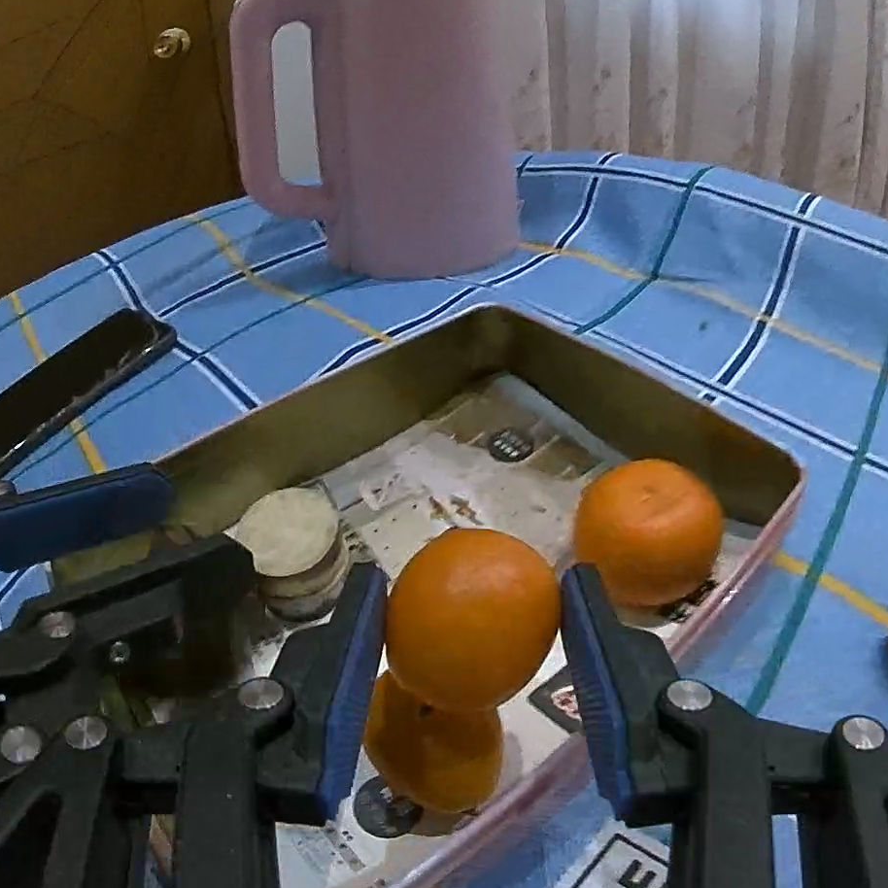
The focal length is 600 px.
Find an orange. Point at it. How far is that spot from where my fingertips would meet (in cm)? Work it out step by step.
Where the fingertips would meet: at (473, 591), depth ≈ 12.9 cm
Orange: at (474, 605), depth ≈ 10.8 cm
Ahead = object depth − fingertip depth = 10.8 − 12.9 = -2.1 cm
Right of the fingertips ≈ 0.0 cm
Down from the fingertips ≈ -0.3 cm
Total distance = √(ahead² + right² + down²) = √((-2.1)² + 0.0² + (-0.3)²) = 2.1 cm
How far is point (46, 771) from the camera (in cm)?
5.3
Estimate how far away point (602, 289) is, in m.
0.35
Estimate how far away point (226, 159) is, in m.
0.94
